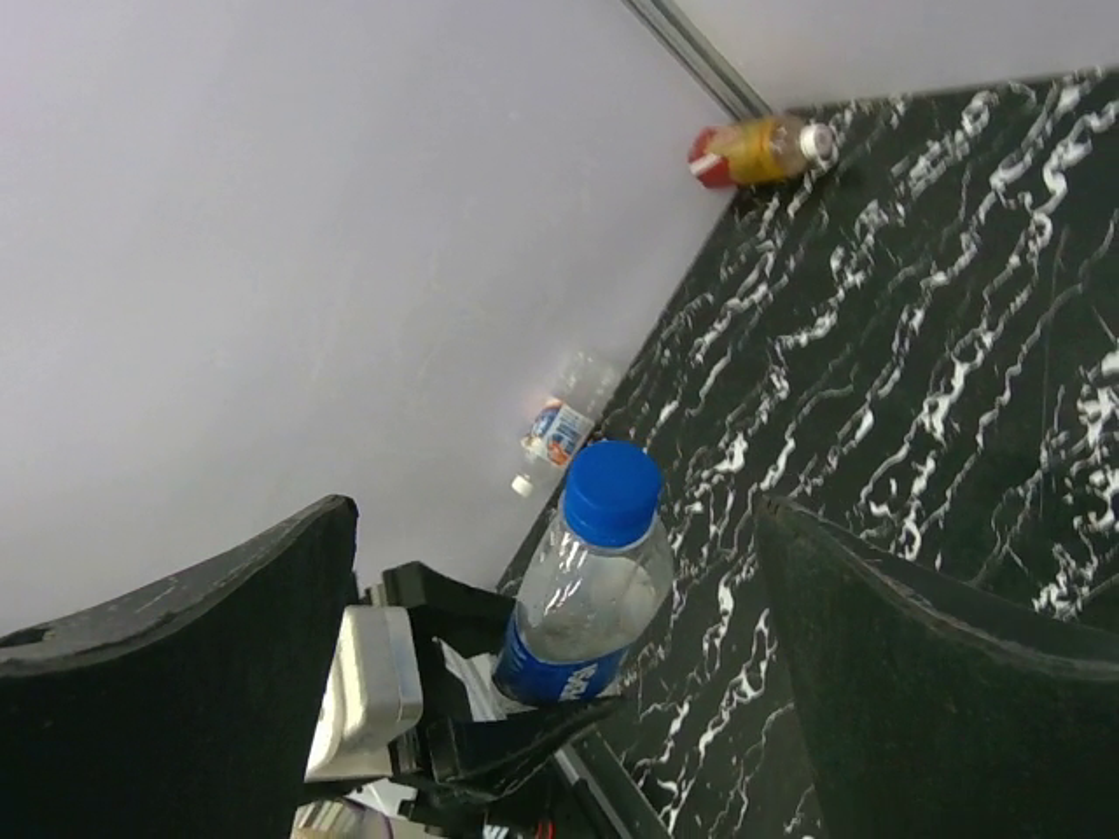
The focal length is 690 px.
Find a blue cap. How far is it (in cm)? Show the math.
Pixel: (612, 497)
Edge pixels: (601, 546), (622, 443)
Size in the image = √((622 - 601)² + (546 - 443)²) = 105 px
Actual size ≈ 3.4 cm
Distance from the camera = focal length · actual size / size in the image = 690 · 3.4 / 105 = 22.3 cm
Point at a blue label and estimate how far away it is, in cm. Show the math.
Pixel: (530, 680)
Edge pixels: (501, 657), (609, 684)
Size in the image = √((609 - 501)² + (684 - 657)²) = 111 px
Actual size ≈ 5.2 cm
Distance from the camera = focal length · actual size / size in the image = 690 · 5.2 / 111 = 32.3 cm
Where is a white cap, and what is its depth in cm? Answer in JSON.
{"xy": [817, 140], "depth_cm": 71.6}
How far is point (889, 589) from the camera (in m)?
0.091
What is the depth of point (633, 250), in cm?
86.4
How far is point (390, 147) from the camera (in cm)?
71.2
